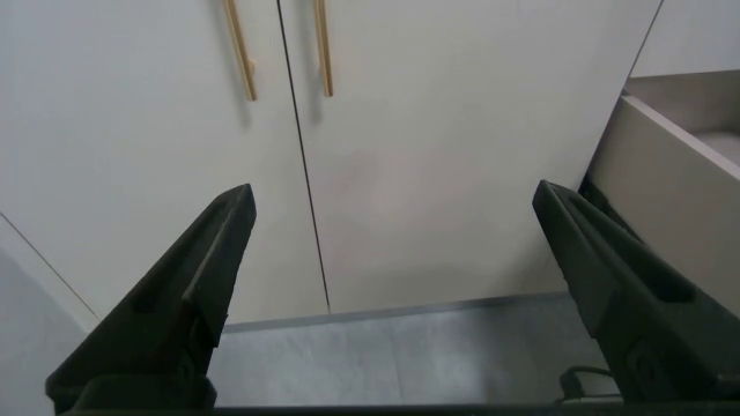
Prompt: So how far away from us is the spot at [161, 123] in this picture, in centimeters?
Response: That's 40.6 cm.

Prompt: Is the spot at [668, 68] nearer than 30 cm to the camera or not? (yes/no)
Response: No.

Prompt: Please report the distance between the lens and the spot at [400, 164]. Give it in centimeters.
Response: I'd estimate 49.2 cm.

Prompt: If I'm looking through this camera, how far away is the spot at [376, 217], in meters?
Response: Somewhere near 0.551 m.

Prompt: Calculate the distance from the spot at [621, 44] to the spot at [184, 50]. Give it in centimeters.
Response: I'd say 47.2 cm.

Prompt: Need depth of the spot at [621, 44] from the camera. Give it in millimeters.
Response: It's about 426 mm away.

